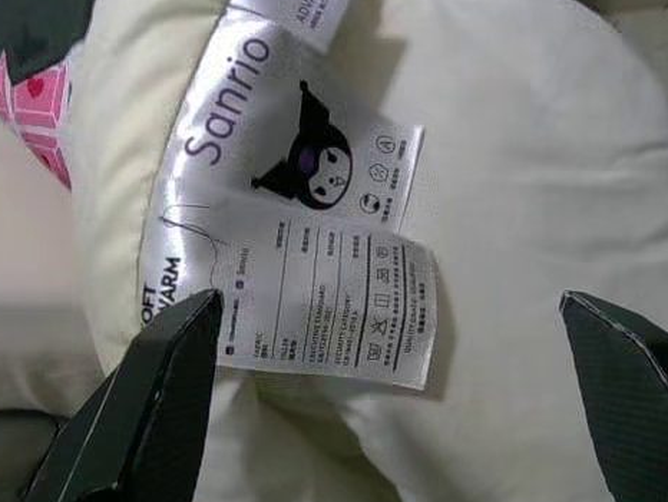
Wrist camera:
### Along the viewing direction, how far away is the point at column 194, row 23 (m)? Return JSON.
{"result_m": 0.187}

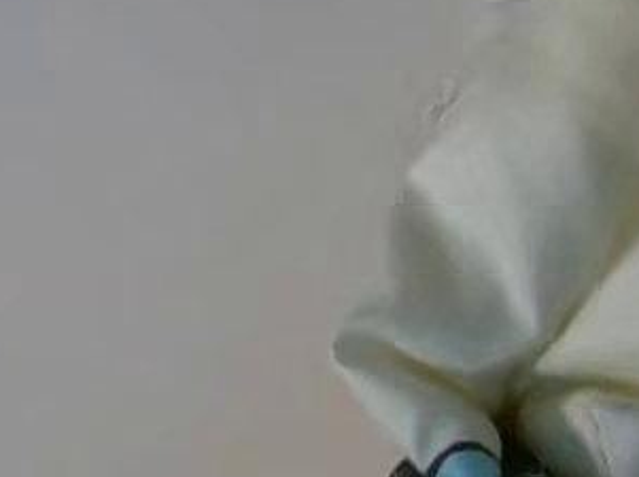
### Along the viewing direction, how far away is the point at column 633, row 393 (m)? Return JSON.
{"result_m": 0.089}

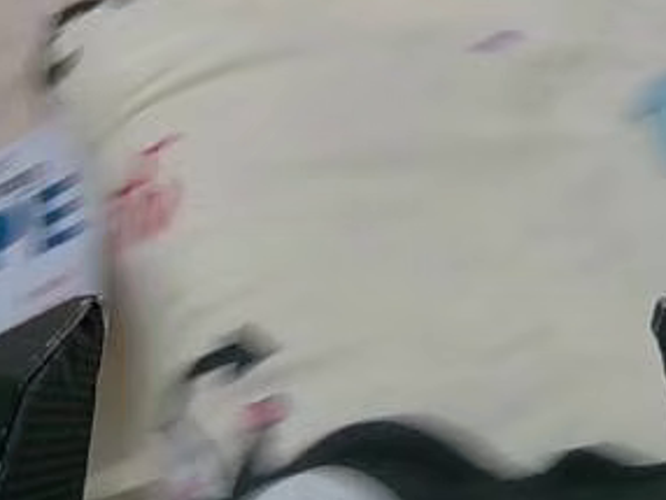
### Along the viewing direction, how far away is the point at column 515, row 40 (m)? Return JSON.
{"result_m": 0.522}

